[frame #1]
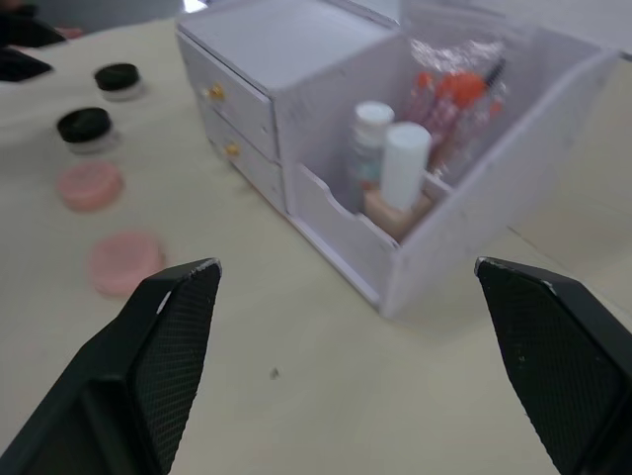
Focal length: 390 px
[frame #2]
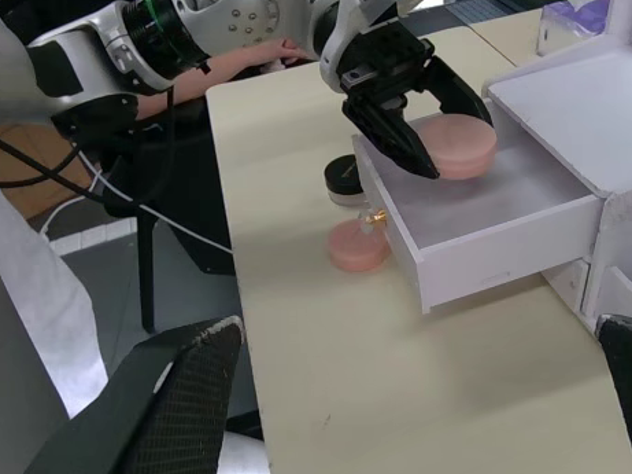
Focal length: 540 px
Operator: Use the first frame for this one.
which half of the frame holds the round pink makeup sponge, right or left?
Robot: left
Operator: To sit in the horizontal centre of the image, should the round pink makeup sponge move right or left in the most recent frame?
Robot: left
